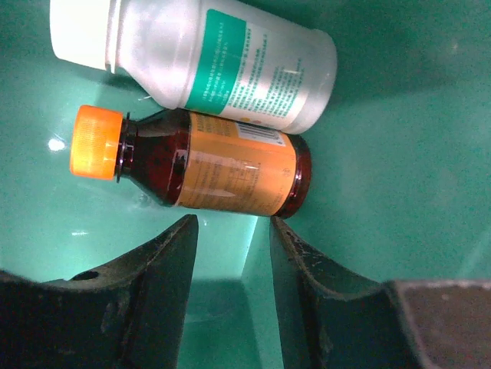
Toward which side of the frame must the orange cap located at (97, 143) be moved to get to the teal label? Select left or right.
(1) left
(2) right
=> 2
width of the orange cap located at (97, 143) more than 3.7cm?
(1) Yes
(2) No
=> 2
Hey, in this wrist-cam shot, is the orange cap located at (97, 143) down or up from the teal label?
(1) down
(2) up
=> 1
